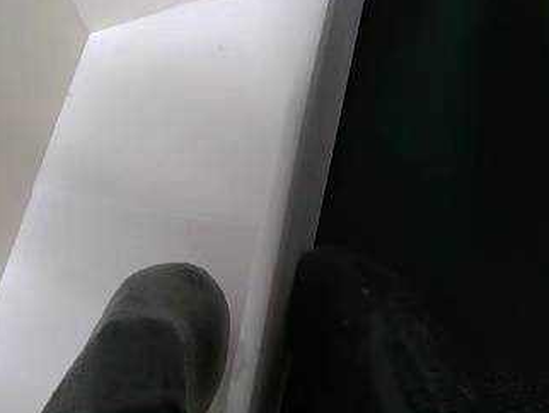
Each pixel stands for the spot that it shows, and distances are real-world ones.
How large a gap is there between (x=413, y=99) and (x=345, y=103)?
0.012 metres

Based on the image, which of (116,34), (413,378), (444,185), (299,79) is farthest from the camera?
(116,34)

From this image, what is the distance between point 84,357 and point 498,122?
0.267 feet

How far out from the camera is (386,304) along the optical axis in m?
0.079

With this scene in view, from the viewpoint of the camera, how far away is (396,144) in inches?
4.82

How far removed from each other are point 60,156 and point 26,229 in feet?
0.058

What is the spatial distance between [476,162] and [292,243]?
42mm

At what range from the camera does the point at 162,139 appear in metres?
0.128

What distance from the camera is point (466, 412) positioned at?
0.064m

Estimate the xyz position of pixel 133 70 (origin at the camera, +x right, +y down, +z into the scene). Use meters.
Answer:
(-0.031, -0.030, 0.150)

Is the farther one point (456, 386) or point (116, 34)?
point (116, 34)

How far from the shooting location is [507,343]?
102 millimetres

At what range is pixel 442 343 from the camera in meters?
0.079

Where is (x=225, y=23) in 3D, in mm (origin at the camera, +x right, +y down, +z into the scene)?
(-11, -39, 150)

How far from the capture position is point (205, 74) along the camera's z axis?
0.143m

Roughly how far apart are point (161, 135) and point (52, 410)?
0.071m

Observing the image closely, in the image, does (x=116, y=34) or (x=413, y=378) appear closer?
(x=413, y=378)

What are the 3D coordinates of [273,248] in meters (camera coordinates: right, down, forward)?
(0.000, 0.005, 0.082)

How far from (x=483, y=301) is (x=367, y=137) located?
35mm

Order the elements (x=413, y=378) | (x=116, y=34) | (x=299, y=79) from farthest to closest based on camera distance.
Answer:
(x=116, y=34) → (x=299, y=79) → (x=413, y=378)

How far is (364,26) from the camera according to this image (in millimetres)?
135

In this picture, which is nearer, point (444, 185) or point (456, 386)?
point (456, 386)

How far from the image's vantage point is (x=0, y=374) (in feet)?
0.373
